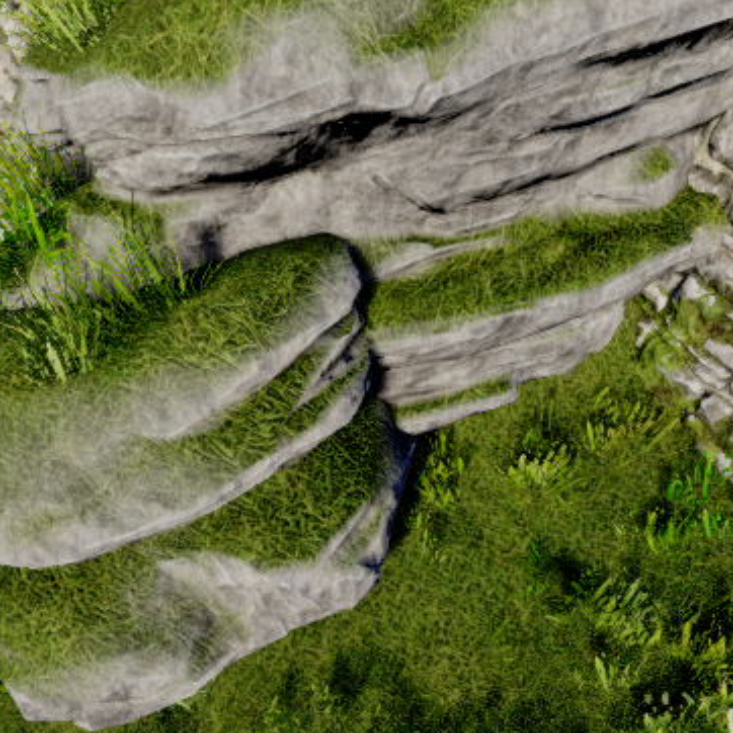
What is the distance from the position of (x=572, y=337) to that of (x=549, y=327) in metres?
0.25

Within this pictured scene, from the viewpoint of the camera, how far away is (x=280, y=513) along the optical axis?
4.34 meters

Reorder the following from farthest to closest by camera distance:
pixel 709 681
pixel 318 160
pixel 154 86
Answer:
pixel 709 681 → pixel 318 160 → pixel 154 86

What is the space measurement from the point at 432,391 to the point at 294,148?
7.19 ft

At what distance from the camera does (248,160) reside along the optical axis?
451 centimetres

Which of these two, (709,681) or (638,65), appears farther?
(709,681)

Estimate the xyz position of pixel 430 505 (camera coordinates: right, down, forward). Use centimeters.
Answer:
(58, 136, 622)

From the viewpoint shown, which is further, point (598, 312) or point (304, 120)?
point (598, 312)

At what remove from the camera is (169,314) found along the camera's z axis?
13.7ft

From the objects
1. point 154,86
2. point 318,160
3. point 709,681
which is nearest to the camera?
point 154,86

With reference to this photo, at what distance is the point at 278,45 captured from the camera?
4.14m

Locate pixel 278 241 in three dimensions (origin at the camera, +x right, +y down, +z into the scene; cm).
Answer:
(-70, -91, 508)

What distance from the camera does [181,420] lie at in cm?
393

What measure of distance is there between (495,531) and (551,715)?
1.63m

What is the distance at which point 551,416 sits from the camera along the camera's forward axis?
6772 millimetres

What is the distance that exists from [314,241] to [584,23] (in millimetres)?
1999

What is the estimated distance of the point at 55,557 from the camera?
370 cm

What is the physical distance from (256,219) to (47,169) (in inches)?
64.1

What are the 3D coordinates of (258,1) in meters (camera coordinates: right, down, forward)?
(-0.68, -2.10, 4.14)

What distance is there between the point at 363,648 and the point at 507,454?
2231 mm

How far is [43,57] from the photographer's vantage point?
5.03 m

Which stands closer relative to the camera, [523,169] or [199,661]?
[199,661]

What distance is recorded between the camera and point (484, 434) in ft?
21.7
